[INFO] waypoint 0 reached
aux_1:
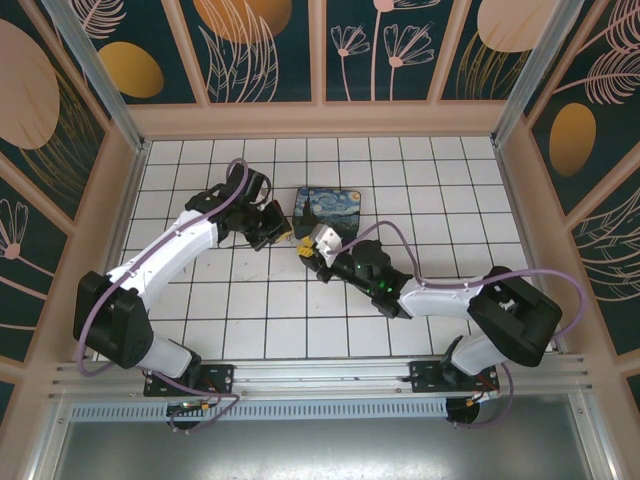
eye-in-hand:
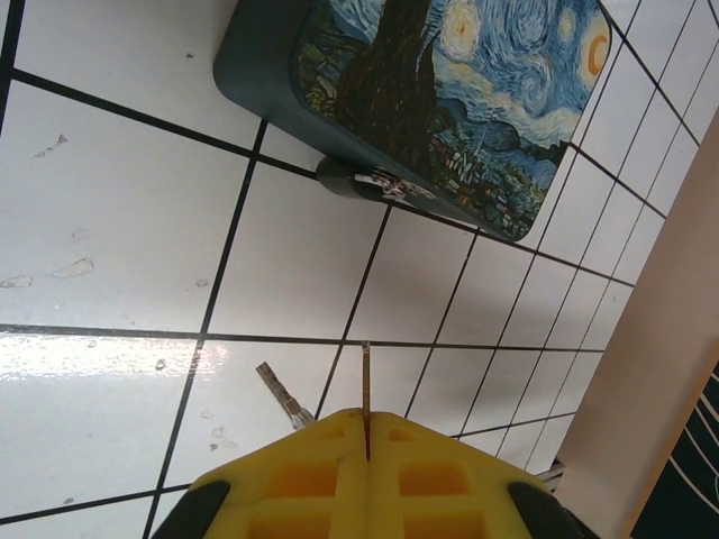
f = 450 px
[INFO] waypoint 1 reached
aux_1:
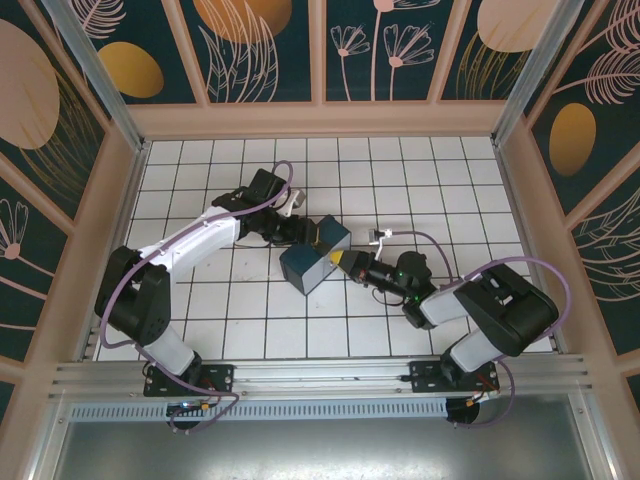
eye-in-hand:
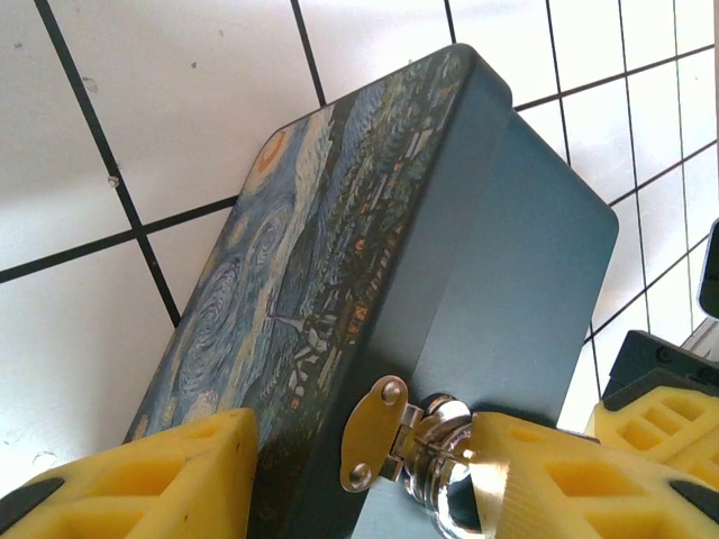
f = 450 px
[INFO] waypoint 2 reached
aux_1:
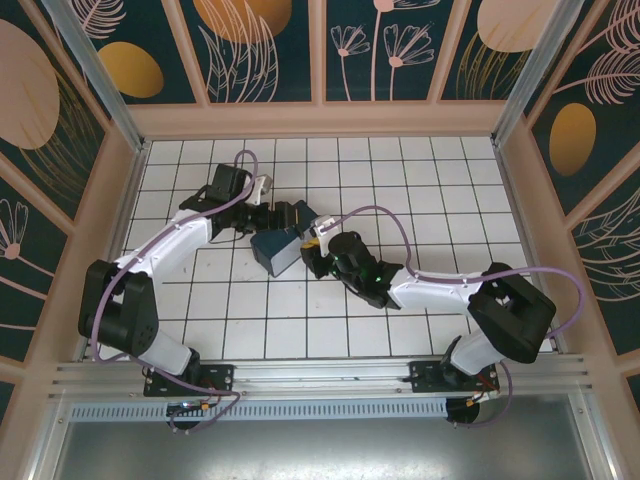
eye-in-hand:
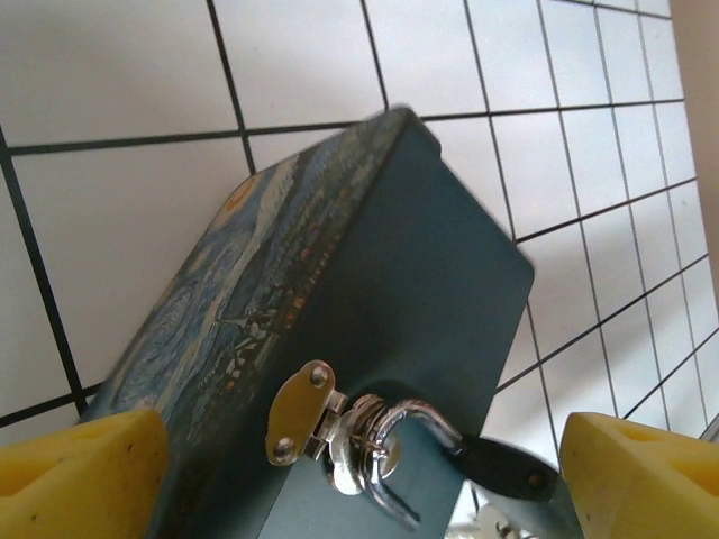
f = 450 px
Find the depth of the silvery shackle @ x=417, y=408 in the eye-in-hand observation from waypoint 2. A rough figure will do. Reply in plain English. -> It's about 108 mm away.
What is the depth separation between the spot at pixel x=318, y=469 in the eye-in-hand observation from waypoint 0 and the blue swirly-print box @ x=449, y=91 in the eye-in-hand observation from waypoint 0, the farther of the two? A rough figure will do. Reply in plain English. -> My estimate is 110 mm.
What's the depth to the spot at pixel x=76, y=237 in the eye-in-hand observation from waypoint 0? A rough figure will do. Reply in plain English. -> Roughly 187 mm.
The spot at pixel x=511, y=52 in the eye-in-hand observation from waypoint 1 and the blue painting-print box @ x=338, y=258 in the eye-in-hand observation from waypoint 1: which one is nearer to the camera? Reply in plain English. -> The blue painting-print box @ x=338, y=258 in the eye-in-hand observation from waypoint 1 is nearer the lens.
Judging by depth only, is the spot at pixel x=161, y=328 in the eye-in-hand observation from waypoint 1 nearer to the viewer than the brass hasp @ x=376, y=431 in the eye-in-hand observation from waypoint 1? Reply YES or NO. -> NO
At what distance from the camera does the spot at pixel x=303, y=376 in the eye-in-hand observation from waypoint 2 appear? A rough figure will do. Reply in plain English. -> 98 mm from the camera.
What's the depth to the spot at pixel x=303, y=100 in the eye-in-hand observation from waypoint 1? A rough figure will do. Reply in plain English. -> Somewhere near 210 mm.
